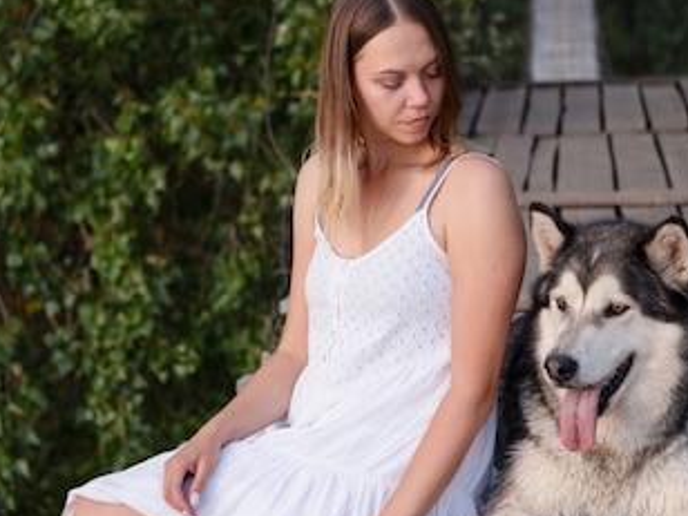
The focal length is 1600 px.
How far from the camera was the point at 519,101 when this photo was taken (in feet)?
27.8

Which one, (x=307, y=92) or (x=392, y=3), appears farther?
(x=307, y=92)

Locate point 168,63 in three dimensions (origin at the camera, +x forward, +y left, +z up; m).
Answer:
(7.58, 0.82, 0.91)

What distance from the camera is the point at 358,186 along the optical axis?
121 inches

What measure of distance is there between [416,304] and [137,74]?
190 inches

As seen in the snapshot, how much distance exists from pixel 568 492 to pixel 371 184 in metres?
0.71

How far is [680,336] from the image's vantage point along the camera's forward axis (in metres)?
2.92

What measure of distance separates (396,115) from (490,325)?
43 cm

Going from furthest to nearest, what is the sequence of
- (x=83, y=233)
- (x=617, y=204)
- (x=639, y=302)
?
1. (x=83, y=233)
2. (x=617, y=204)
3. (x=639, y=302)

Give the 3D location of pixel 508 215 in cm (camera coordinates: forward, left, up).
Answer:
(295, -30, 8)

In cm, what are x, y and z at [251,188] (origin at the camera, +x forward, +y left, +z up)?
(721, 41, 31)

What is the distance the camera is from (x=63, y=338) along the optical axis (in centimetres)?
711

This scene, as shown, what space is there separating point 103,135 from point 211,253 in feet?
3.11

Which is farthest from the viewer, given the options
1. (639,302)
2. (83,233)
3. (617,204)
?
(83,233)

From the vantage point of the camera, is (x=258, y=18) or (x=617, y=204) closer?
(x=617, y=204)

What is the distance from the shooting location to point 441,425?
2842mm

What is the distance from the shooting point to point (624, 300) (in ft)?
9.36

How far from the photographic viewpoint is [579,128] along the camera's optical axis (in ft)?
25.0

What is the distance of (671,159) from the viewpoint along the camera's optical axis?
267 inches

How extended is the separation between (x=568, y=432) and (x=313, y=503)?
19.1 inches

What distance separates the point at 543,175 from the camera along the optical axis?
6.52m

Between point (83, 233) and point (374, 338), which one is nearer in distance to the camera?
point (374, 338)

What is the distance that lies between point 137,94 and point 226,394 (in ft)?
5.92
